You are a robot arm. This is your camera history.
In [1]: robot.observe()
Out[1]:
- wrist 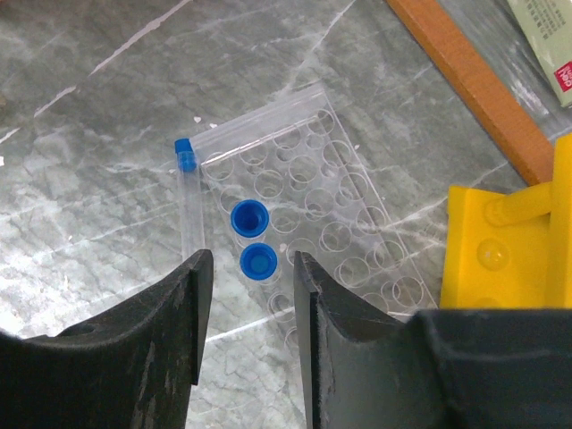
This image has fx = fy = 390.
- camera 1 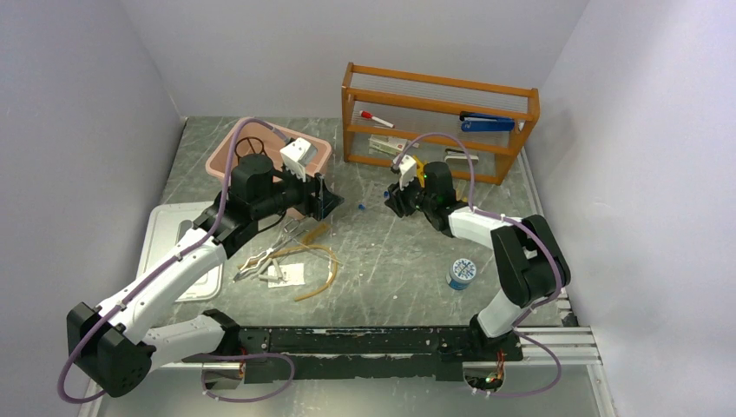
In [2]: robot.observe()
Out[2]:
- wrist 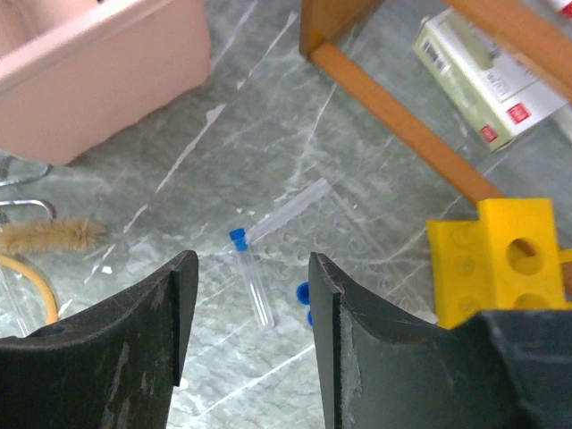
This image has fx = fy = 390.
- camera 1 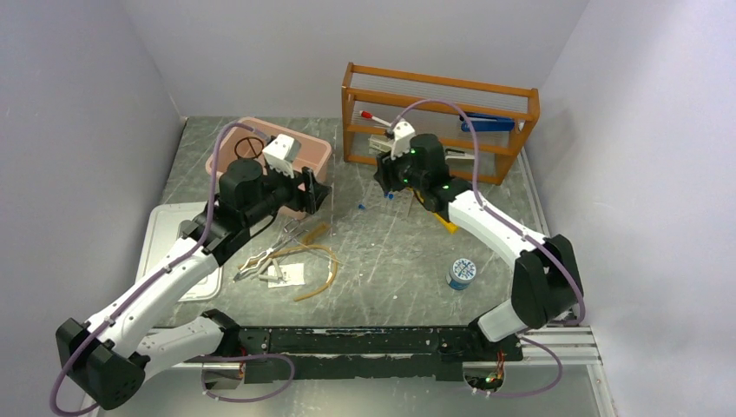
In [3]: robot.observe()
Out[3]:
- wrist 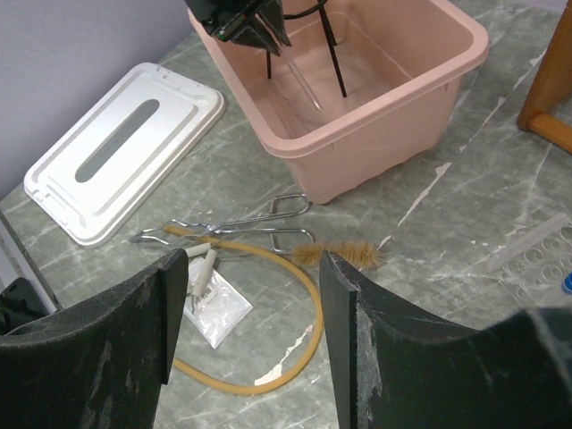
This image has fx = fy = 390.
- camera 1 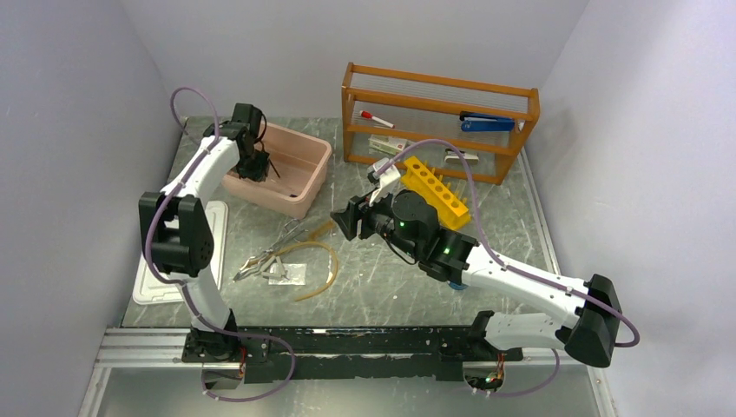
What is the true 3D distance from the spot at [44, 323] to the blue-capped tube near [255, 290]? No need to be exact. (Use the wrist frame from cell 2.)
18 cm.
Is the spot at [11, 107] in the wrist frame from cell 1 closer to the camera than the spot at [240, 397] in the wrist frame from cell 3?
Yes.
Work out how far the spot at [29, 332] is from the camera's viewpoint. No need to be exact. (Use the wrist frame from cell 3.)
7 cm.
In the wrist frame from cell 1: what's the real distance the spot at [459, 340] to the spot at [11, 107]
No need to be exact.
28 cm.
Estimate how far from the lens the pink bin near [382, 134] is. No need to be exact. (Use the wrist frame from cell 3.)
37 cm.
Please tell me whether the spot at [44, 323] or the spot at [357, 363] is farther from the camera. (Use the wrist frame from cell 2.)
The spot at [44, 323].
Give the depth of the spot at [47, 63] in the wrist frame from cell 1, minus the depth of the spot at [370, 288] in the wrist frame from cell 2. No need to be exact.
-8 cm.
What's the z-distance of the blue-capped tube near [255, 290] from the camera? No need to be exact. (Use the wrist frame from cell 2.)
31 cm.
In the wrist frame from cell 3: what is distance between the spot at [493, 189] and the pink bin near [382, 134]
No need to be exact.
15 cm.
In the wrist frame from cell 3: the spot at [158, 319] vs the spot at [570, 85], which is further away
The spot at [570, 85].
